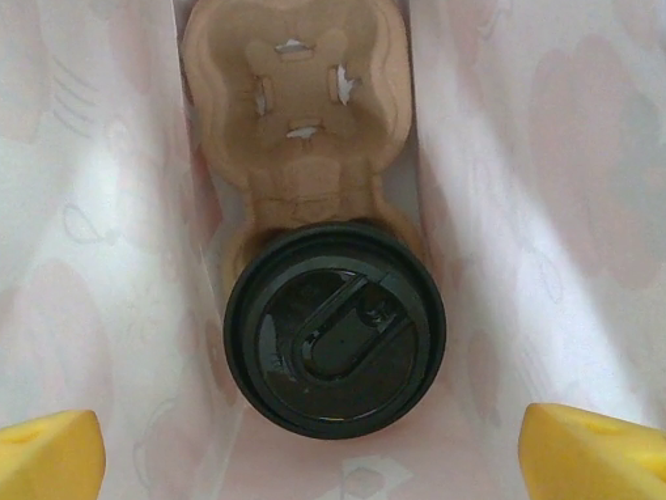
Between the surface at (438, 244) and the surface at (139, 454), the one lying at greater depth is the surface at (438, 244).
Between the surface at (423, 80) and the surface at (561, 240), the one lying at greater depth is the surface at (423, 80).
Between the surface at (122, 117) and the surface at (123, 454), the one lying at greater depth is the surface at (122, 117).
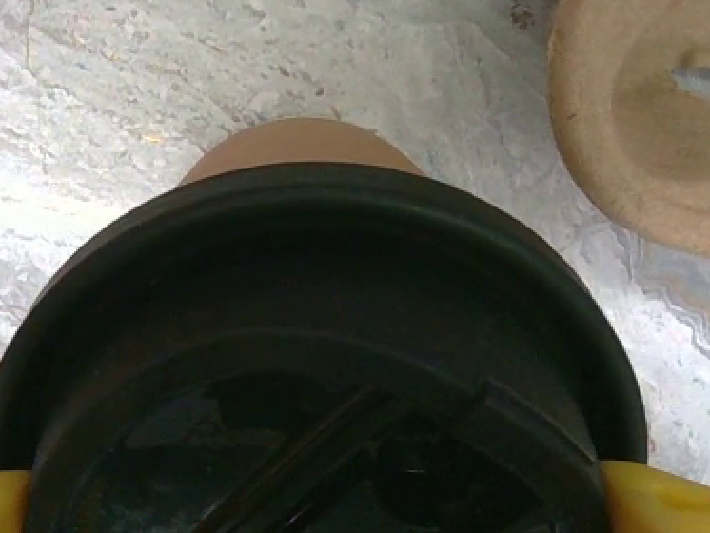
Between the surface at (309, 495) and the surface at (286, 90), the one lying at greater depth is the surface at (286, 90).
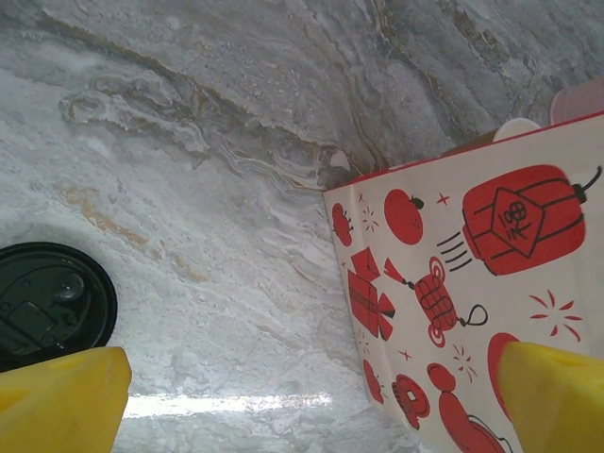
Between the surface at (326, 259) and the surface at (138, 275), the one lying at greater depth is the surface at (326, 259).
